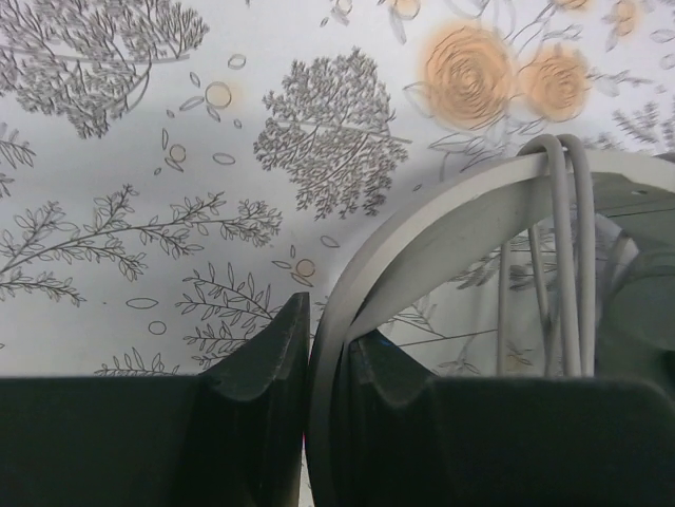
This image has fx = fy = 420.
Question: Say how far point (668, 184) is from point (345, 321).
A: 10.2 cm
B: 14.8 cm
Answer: A

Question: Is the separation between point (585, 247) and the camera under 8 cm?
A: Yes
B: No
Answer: B

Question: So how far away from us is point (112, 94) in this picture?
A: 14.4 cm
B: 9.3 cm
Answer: A

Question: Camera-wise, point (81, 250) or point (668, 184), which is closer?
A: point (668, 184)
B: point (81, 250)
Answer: A

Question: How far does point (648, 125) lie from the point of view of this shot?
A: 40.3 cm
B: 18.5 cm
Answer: B

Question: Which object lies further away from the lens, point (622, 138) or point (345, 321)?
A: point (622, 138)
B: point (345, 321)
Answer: A

